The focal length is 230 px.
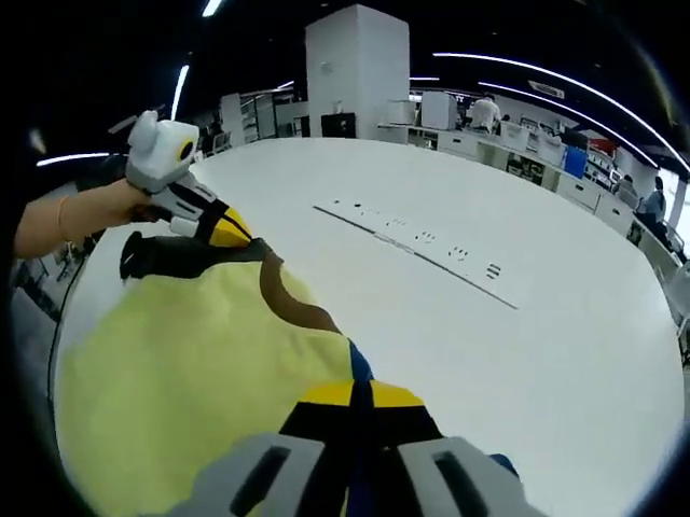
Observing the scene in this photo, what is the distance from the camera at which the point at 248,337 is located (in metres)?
0.149

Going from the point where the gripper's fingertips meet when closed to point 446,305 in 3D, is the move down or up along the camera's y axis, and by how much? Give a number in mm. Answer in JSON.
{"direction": "up", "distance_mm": 30}

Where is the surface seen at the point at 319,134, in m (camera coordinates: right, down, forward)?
(-0.493, -1.902, 2.608)

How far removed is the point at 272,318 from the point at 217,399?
0.242 feet

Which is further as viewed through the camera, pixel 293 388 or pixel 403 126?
pixel 403 126

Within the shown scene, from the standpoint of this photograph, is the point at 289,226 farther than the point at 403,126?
No

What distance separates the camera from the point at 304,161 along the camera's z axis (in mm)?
596

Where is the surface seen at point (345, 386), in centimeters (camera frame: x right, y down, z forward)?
(-0.5, 5.4, 10.0)

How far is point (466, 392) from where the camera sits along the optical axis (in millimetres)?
119

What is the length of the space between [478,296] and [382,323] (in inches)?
3.64

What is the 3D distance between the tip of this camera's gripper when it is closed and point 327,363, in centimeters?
3.0

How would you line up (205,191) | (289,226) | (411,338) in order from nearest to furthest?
(411,338) → (205,191) → (289,226)

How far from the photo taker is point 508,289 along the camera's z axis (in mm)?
186

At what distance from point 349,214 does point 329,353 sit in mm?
209

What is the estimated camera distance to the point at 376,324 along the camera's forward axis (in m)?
0.165

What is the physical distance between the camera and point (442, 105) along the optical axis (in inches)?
61.09

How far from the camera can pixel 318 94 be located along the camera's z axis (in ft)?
7.385

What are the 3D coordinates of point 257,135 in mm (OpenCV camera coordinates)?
(-2721, -3850, 4941)

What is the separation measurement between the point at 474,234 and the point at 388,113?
240.7cm

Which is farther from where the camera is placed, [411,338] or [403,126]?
[403,126]

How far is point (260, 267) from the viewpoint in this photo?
0.196m

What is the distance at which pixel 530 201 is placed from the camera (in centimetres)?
37.4

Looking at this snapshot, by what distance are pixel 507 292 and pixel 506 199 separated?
0.296 m

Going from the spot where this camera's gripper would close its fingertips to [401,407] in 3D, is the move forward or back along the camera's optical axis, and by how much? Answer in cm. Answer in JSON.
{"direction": "back", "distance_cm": 4.5}

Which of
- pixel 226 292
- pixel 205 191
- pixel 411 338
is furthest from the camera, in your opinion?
pixel 205 191

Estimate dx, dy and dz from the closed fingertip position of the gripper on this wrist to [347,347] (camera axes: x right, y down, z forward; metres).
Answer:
(-0.017, -0.010, 0.009)

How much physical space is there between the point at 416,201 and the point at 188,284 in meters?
0.329
